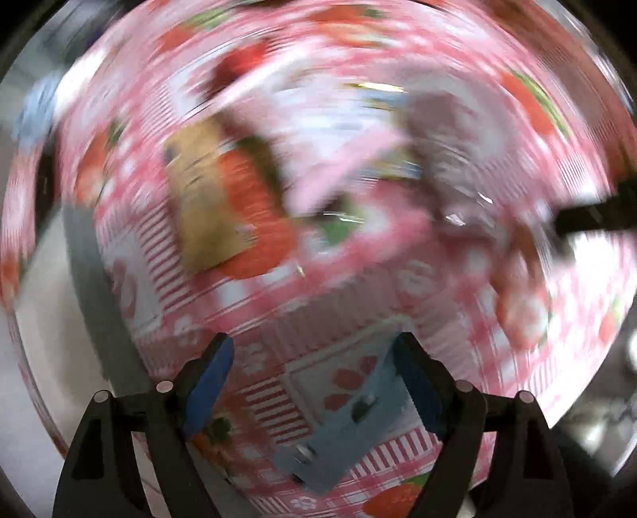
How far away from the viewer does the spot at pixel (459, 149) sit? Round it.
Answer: 11 centimeters.
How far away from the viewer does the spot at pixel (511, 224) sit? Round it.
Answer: 11 centimeters.
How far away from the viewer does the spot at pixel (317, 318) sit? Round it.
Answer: 12 centimeters.
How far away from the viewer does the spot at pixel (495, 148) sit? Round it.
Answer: 11 centimeters.
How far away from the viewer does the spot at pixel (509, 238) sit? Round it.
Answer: 11 centimeters.
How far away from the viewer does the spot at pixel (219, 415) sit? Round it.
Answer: 12 centimeters.
